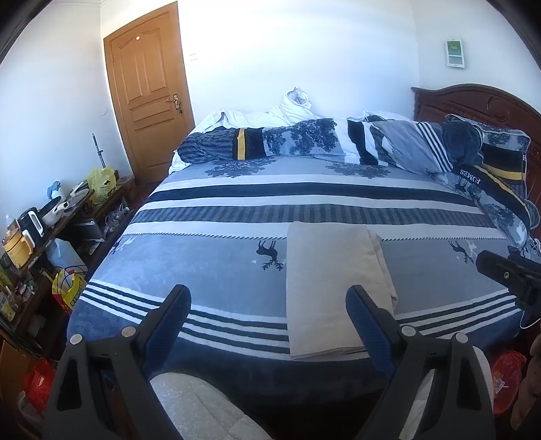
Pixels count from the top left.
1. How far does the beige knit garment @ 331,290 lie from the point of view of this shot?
~0.401 m
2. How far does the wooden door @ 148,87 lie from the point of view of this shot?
~1.653 m
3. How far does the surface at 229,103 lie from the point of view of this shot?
~1.820 m
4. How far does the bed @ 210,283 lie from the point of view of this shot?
~0.475 m
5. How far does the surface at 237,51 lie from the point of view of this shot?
~1.499 m
